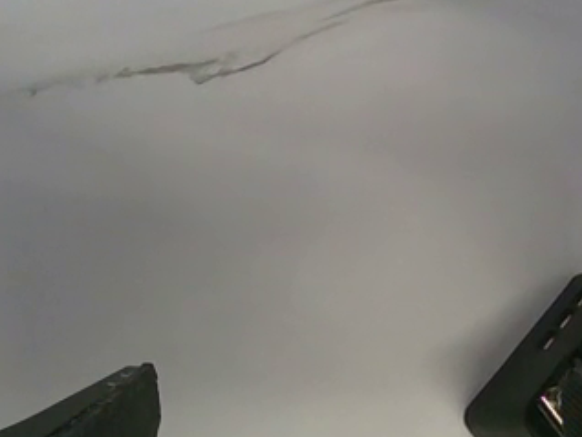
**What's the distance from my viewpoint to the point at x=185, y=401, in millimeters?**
around 210 mm

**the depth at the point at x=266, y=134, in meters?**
around 0.241 m

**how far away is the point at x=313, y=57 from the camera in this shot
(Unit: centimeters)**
around 25.5 cm

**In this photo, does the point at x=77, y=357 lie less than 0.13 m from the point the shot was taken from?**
no

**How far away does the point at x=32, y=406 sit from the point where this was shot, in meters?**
around 0.195 m

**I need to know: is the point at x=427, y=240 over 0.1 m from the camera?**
yes

